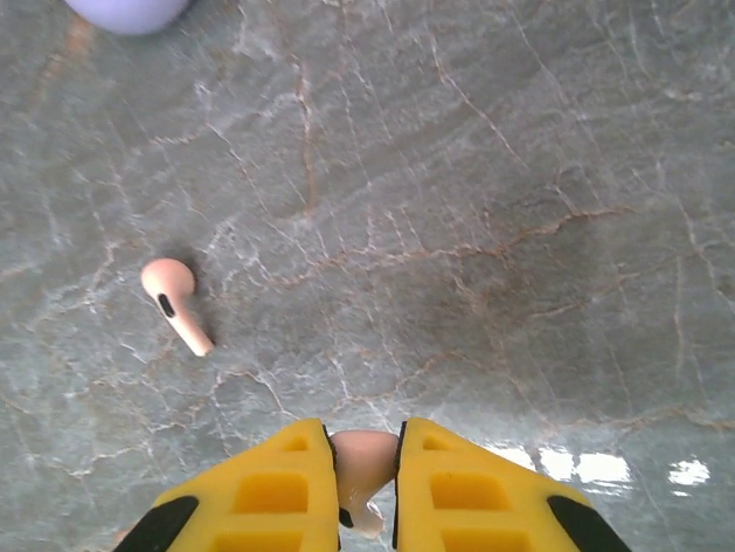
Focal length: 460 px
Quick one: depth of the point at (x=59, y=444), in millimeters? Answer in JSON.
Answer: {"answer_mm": 178}
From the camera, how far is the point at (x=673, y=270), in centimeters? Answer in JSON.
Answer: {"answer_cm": 10.4}
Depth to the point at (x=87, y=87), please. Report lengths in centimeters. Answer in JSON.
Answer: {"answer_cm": 15.2}
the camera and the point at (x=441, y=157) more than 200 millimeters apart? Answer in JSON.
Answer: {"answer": false}
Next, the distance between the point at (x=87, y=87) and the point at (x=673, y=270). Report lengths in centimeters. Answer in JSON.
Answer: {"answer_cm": 18.3}
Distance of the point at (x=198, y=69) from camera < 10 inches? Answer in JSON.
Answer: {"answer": true}
